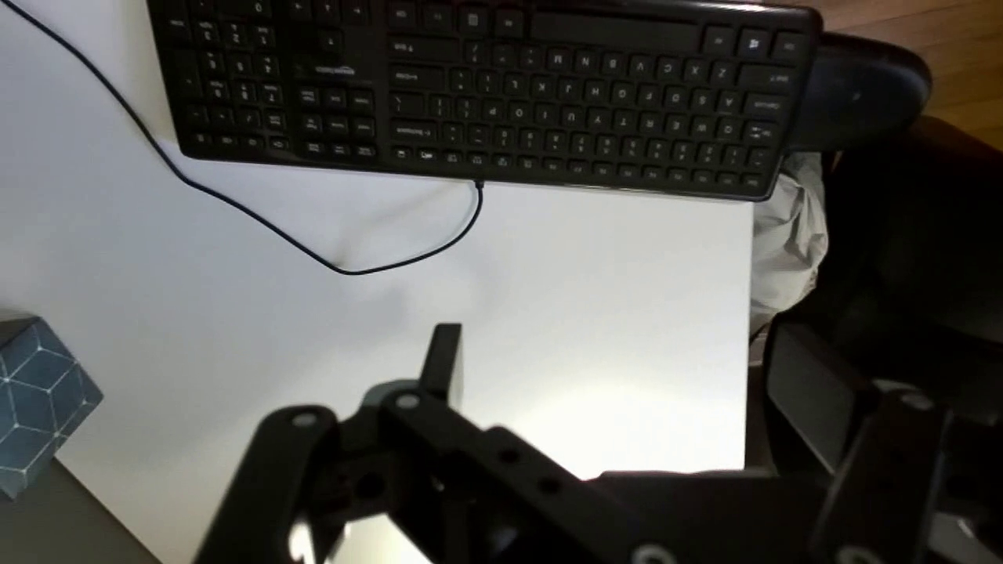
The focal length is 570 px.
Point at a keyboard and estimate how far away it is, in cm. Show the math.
Location: (597, 95)
Edge pixels: (159, 58), (798, 105)
Apparent size = √((798 - 159)² + (105 - 58)²) = 641 px
Physical size ≈ 44.9 cm
Distance = focal length · physical size / apparent size = 570 · 44.9 / 641 = 39.9 cm
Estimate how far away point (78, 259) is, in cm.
52.3
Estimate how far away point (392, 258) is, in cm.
51.2
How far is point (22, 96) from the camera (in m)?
0.437
